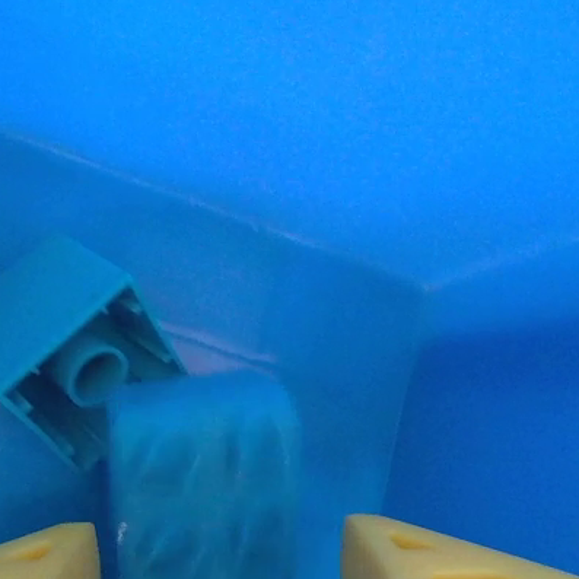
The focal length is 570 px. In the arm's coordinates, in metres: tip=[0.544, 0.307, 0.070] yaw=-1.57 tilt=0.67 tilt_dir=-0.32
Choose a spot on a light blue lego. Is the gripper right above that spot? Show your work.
Light blue lego: pixel (203, 461)
Spot straight below the gripper: (219, 545)
Offset right in the image ≈ -0.003 m
Offset up in the image ≈ 0.014 m
Image right, in the arm's axes = (cos(yaw), sin(yaw)) = (cos(-1.57), sin(-1.57)) = (0.001, -1.000)
Image up, in the arm's axes = (-sin(yaw), cos(yaw)) = (1.000, 0.001)
Move = offset right × image right + offset up × image up = -0.003 × (0.001, -1.000) + 0.014 × (1.000, 0.001) = (0.014, 0.003) m
Goal = tip + move = (0.544, 0.307) + (0.014, 0.003) = (0.558, 0.310) m
Length of the move = √(0.014² + 0.003²) = 0.014 m
Lined up (within 0.02 m)? 0.014 < 0.02, so yes
